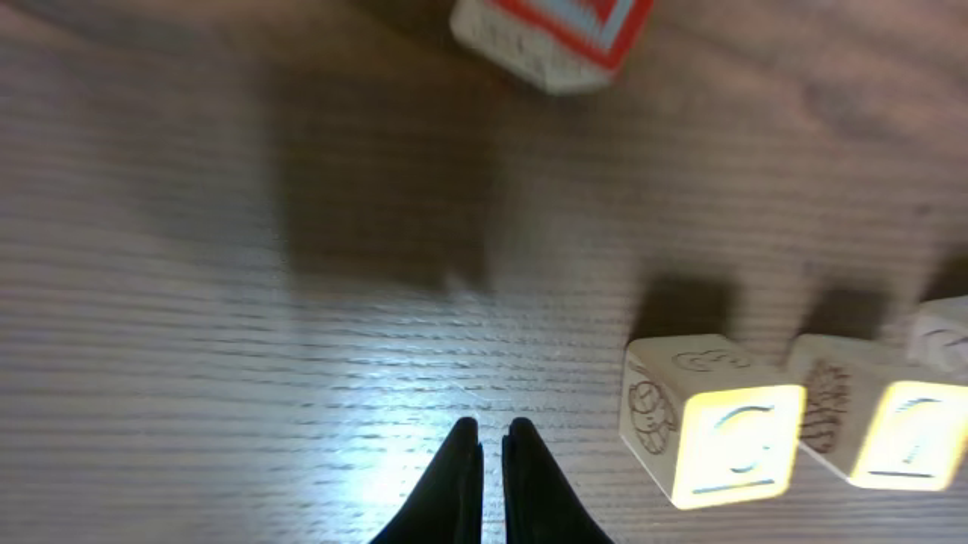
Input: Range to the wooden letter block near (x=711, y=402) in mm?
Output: 107 millimeters
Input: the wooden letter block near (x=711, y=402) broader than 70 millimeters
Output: no
